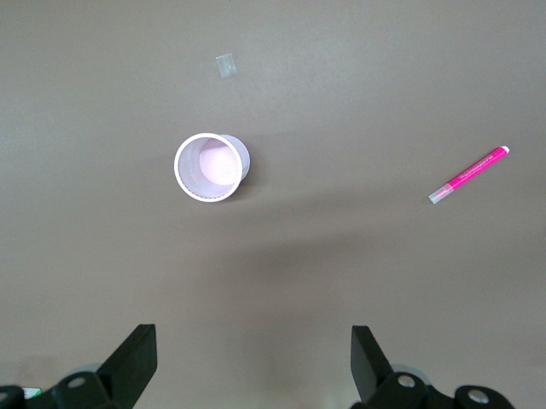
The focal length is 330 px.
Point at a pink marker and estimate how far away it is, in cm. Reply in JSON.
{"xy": [468, 175], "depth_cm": 50.2}
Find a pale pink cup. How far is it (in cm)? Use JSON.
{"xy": [211, 168], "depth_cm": 52.0}
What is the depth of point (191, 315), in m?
0.595
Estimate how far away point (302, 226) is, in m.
0.542
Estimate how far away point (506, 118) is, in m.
0.483
